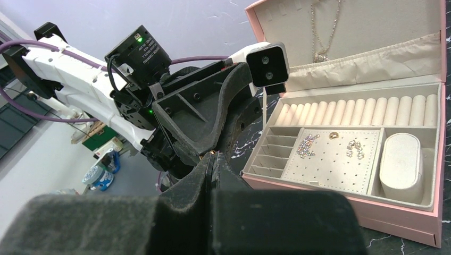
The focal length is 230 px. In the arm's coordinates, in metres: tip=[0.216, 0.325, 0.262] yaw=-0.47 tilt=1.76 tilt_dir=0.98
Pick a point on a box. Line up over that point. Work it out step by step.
Box: pixel (385, 65)
Going straight down, the gripper lands at: (303, 253)
Error right in the image ≈ 0.185 m
Error up in the image ≈ 0.188 m
Image right, in the arm's axes = (cos(yaw), sin(yaw)) = (cos(-0.47), sin(-0.47)) = (0.892, -0.453)
Image up, in the arm's axes = (-sin(yaw), cos(yaw)) = (0.453, 0.892)
Move = error right × image right + error up × image up = 0.185 × (0.892, -0.453) + 0.188 × (0.453, 0.892) = (0.250, 0.084) m
New position = tip + move = (0.216, 0.325) + (0.250, 0.084) = (0.466, 0.409) m
Length of the move = √(0.250² + 0.084²) = 0.264 m
Lined up to begin with (within 0.02 m)? 0.264 ≥ 0.02, so no
